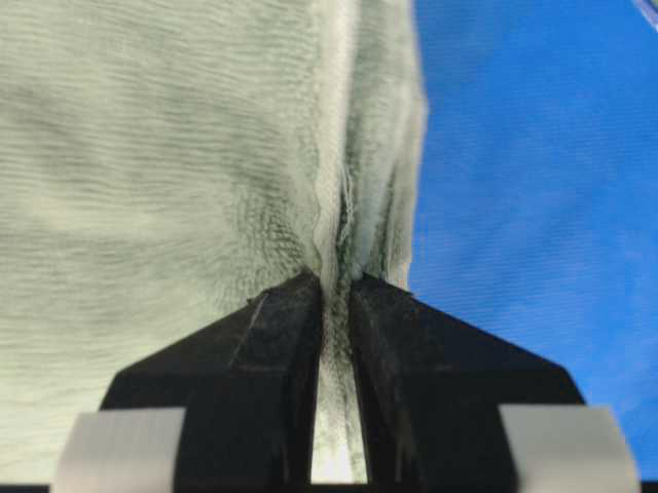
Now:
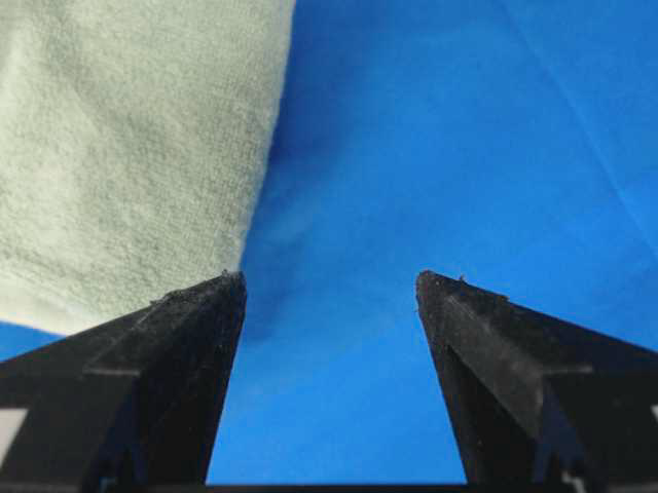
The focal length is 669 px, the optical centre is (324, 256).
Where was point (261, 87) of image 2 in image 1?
out of view
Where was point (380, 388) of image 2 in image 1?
out of view
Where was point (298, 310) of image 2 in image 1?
out of view
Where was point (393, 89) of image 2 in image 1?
out of view
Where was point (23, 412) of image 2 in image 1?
on the gripper
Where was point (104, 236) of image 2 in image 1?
out of view
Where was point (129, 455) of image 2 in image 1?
on the gripper
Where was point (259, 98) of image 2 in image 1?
out of view
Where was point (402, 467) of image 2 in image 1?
out of view
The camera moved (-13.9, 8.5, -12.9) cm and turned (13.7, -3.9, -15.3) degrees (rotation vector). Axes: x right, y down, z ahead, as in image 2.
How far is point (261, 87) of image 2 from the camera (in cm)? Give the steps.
Match in image 1: out of view, so can't triangulate
Depth by eye ≈ 30.1 cm
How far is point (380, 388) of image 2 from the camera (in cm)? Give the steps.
Match in image 1: out of view, so can't triangulate
Depth by eye ≈ 33.1 cm
